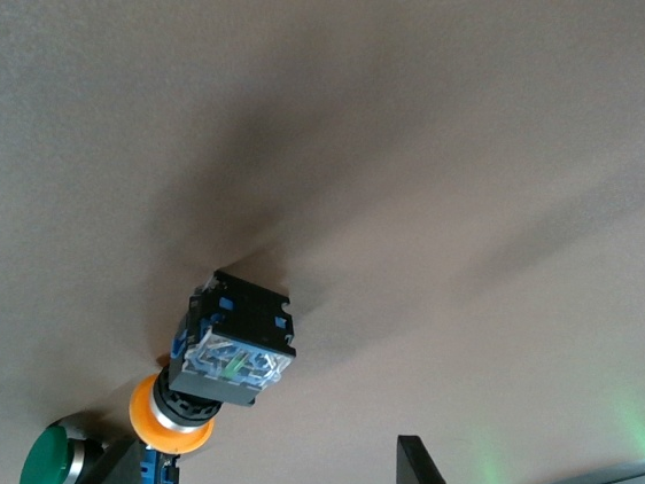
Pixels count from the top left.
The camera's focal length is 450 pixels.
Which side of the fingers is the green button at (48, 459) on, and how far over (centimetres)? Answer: 11.5cm to the left
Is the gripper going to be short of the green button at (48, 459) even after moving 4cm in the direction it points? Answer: yes
